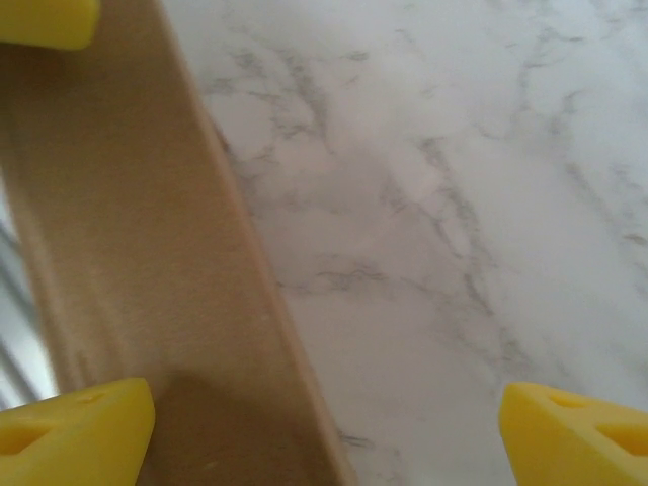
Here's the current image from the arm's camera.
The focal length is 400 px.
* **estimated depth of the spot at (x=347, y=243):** 26.6 centimetres
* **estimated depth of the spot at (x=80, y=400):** 7.8 centimetres
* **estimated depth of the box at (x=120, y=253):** 10.2 centimetres
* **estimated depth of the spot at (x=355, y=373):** 24.9 centimetres
